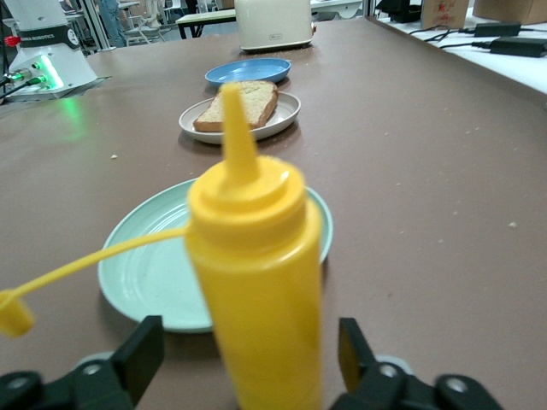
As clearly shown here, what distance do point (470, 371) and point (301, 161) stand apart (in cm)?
29.2

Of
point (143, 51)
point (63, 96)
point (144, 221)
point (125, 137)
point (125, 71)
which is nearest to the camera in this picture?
point (144, 221)

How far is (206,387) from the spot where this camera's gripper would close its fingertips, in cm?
7.4

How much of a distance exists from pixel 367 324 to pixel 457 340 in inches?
2.21

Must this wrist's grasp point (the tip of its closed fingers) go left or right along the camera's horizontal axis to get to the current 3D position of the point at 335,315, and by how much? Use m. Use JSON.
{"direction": "right", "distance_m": 0.053}

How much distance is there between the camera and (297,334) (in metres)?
0.120

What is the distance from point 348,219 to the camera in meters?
0.323

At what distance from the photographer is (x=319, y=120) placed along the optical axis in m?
0.538

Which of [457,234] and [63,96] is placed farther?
[63,96]

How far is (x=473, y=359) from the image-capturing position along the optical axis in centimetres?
20.1

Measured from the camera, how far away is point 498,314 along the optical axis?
223 millimetres

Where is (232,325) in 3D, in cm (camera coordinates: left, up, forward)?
(1.4, -4.0, 11.1)

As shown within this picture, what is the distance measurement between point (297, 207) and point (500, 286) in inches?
8.70

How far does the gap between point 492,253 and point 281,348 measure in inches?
9.02

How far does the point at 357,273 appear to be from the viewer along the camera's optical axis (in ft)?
0.873

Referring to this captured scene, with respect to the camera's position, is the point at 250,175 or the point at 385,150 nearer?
the point at 250,175

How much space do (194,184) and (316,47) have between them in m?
1.049

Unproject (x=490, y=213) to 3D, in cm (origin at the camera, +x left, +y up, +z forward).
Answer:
(-20.2, -0.6, 30.9)

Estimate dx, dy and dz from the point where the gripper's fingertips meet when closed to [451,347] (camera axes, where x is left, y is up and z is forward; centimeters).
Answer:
(-12.2, -3.0, 4.4)

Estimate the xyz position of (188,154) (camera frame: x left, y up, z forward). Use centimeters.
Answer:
(12.8, 7.6, 48.3)

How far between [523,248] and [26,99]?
1079mm

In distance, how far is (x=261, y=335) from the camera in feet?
0.372

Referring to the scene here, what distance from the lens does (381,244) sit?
290 mm

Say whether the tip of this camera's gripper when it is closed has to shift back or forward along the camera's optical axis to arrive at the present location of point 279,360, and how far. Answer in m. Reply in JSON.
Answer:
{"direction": "back", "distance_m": 0.039}

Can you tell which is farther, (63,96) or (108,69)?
(108,69)

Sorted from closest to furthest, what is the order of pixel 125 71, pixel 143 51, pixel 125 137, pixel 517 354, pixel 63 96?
1. pixel 517 354
2. pixel 125 137
3. pixel 63 96
4. pixel 125 71
5. pixel 143 51

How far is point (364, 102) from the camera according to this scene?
1.911 ft
